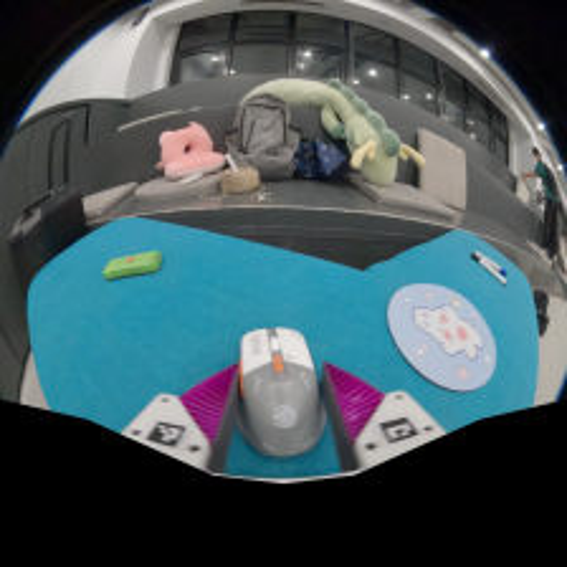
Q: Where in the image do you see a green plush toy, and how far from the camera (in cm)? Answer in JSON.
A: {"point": [360, 122], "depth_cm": 74.6}
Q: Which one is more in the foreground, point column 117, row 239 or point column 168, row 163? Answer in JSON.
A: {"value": "point column 117, row 239"}
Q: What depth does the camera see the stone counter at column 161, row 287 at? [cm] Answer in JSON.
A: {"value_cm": null}
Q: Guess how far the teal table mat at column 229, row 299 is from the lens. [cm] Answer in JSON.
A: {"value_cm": 28.0}
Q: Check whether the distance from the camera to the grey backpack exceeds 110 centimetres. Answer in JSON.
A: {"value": false}
